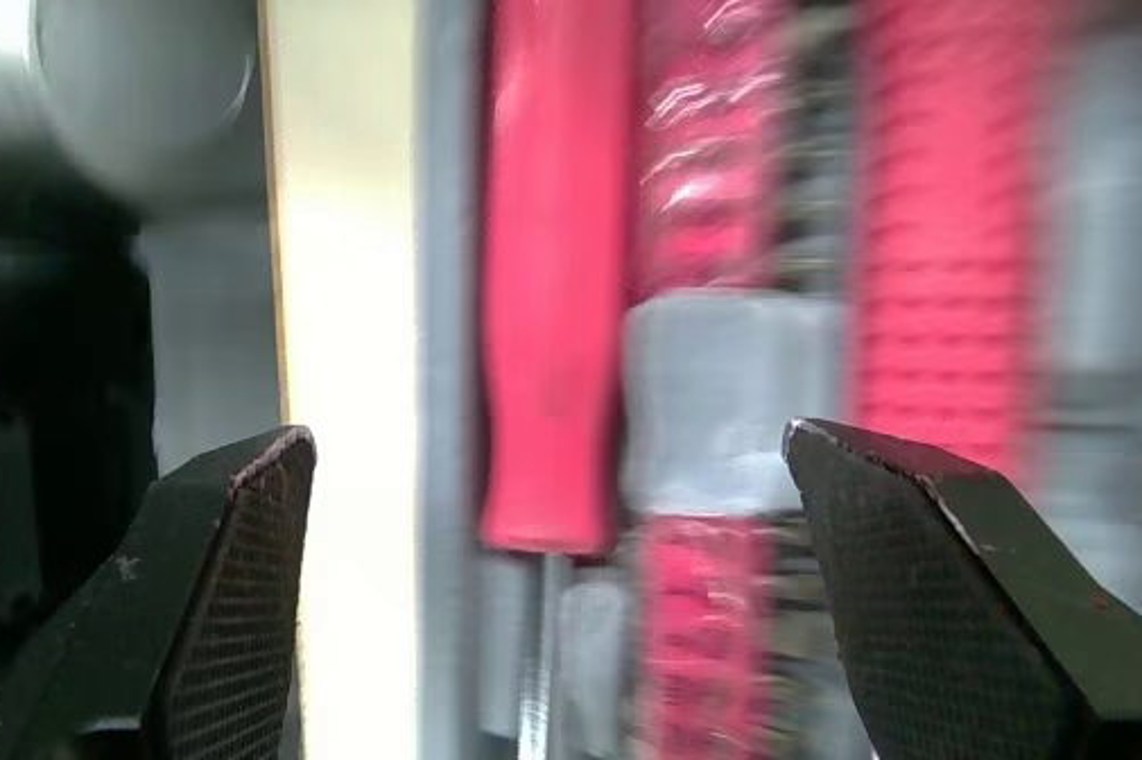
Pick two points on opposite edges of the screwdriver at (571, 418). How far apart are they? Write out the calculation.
True size: about 2.0 cm
Edges: (489, 415), (617, 420)
Apparent size = sqrt((617 - 489)^2 + (420 - 415)^2) = 128 px
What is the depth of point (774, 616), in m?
0.131
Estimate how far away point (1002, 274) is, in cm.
11.6
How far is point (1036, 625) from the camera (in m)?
0.061
